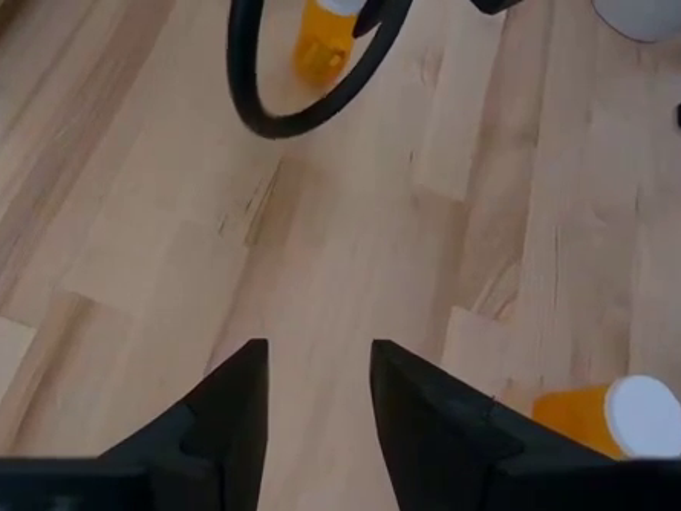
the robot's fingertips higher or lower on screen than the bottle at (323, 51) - Lower.
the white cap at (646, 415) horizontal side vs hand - Right.
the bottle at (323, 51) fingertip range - 11.1 in.
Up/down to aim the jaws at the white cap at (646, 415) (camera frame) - Down.
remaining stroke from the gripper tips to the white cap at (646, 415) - 4.9 in.
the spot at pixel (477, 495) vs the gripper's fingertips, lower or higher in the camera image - Lower.
